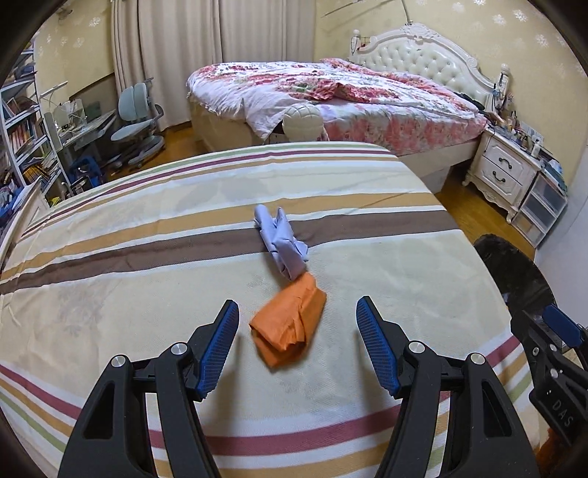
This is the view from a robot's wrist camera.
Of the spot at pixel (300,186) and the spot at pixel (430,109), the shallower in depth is the spot at pixel (300,186).
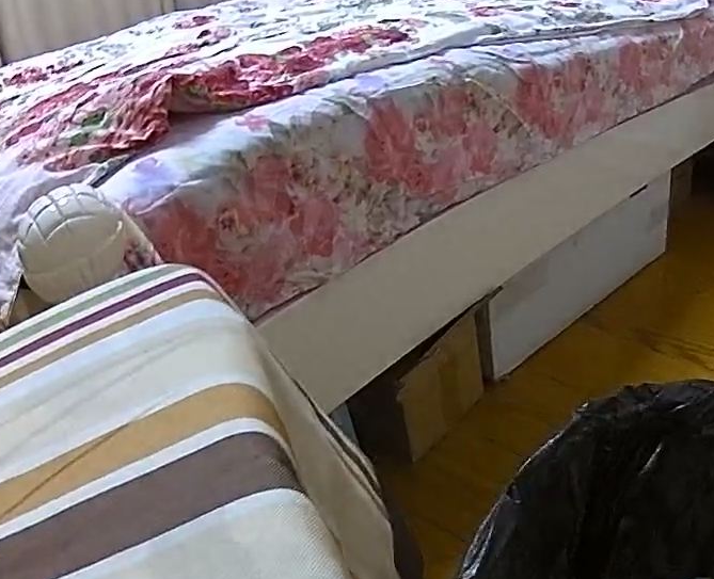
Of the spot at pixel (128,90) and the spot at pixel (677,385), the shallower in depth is the spot at pixel (677,385).
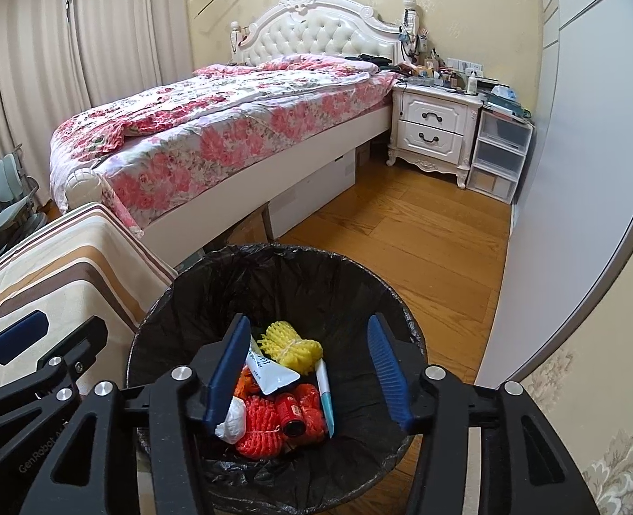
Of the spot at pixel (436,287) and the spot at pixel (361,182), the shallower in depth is the spot at pixel (436,287).
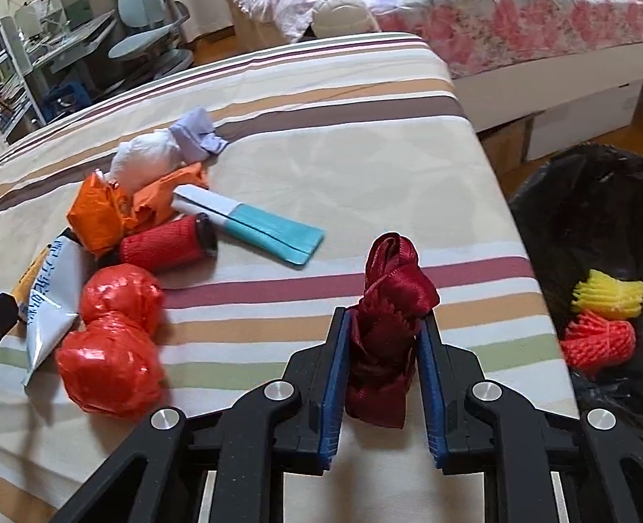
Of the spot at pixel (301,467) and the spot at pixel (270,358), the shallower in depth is the spot at pixel (301,467).
